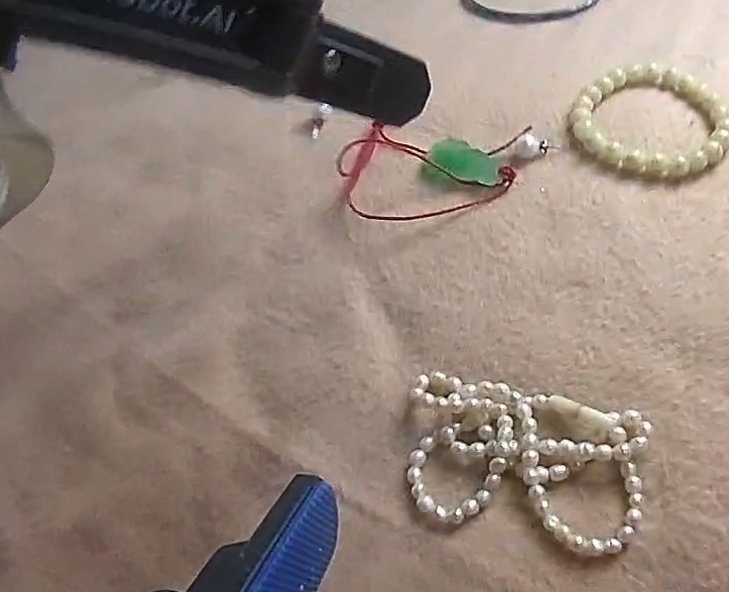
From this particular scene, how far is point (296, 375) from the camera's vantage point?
0.185m

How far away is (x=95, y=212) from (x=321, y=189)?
0.117 meters

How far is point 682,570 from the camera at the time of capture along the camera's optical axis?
12.2 centimetres

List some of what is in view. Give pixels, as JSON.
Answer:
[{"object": "white pearl necklace", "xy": [525, 456]}]

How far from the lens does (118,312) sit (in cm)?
22.6

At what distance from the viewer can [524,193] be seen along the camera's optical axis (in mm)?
198

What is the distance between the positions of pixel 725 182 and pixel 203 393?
0.185 meters

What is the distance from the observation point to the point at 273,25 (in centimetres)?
9.2

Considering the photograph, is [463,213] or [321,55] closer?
[321,55]

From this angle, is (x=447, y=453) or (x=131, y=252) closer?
(x=447, y=453)

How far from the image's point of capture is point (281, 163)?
0.243 meters

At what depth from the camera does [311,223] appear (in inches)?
8.61

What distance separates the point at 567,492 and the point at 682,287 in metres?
0.070

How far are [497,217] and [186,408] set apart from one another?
0.118m

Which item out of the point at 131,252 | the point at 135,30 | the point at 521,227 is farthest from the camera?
the point at 131,252

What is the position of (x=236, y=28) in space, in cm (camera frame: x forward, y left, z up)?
(8.9, 2.2, 4.1)

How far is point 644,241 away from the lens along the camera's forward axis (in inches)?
6.87

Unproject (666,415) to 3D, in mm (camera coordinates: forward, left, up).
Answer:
(144, -77, -31)
